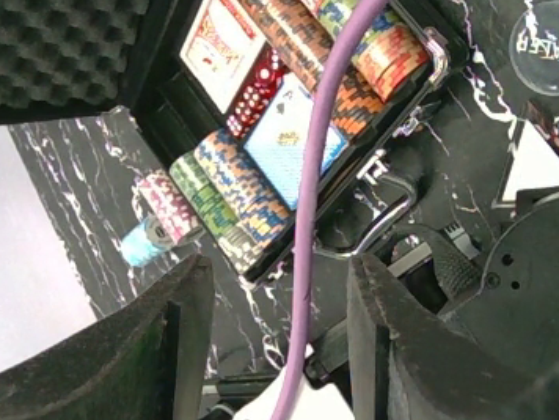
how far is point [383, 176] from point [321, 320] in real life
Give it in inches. About 7.2 in.
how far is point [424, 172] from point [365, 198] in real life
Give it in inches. About 2.4 in.
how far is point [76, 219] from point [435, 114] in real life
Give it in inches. About 23.2 in.
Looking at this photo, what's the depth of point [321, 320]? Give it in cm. About 58.9 cm.
